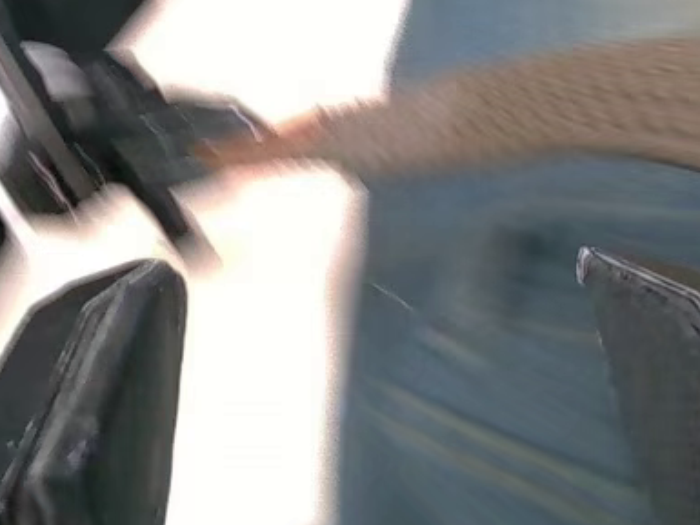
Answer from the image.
1. The point at (344, 304) or the point at (477, 269): which one is nearer the camera?
the point at (477, 269)
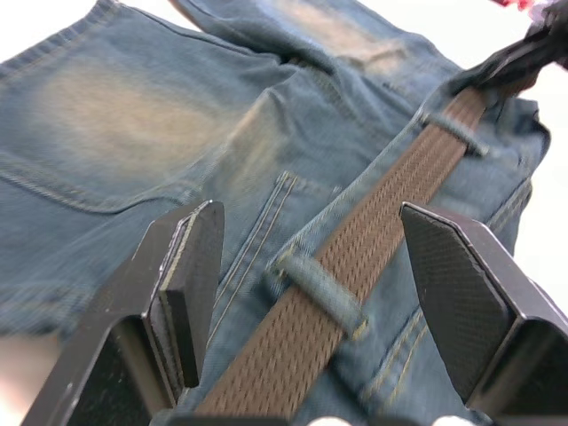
2. The point at (399, 195) or the point at (472, 225): which one is nearer the camera?
the point at (472, 225)
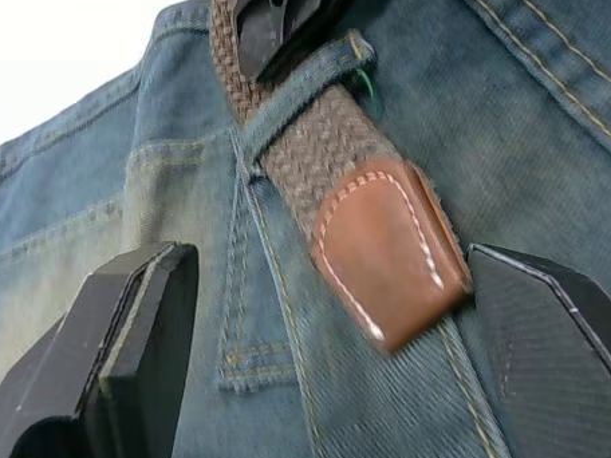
3. The point at (149, 113) or the point at (488, 346): which one is nearer the camera?
the point at (488, 346)
